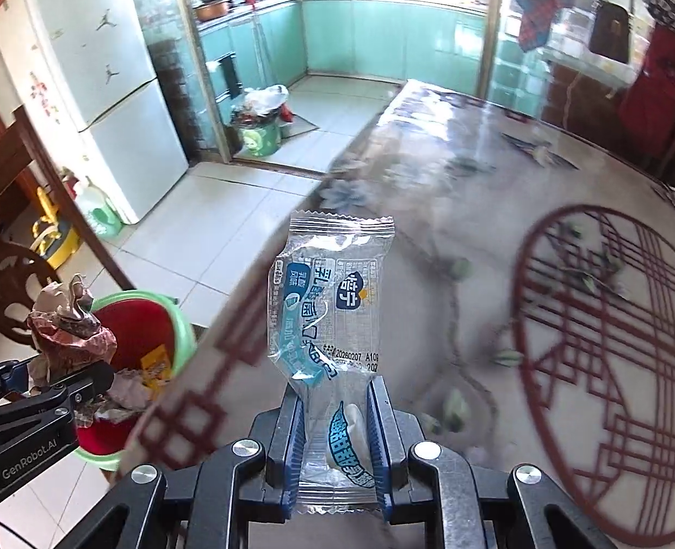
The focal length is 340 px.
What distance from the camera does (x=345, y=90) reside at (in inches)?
90.60

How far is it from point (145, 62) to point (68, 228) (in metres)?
0.959

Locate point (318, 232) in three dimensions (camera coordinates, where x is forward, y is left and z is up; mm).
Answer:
(130, 7, 16)

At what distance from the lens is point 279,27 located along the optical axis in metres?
1.969

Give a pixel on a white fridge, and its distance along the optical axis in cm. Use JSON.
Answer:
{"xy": [97, 67], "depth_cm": 94.6}

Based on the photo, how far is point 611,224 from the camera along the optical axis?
13.58 inches

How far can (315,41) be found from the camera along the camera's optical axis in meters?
2.287

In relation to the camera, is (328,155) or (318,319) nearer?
(318,319)

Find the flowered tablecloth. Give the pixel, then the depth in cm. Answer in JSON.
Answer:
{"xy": [494, 236], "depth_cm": 33.2}

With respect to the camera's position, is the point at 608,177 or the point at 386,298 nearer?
the point at 386,298

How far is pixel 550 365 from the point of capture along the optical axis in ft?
0.794

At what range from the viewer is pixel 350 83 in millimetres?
2399

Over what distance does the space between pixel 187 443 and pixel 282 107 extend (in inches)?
69.72

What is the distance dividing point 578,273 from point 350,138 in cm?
172.2

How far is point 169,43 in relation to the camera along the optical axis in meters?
1.245

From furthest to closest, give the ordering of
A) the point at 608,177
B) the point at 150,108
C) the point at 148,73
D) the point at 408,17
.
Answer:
the point at 408,17 → the point at 150,108 → the point at 148,73 → the point at 608,177

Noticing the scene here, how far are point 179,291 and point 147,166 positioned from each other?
0.735 meters

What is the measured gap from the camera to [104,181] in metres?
1.293

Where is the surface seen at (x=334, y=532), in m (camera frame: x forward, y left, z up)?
(0.180, 0.001, -0.175)
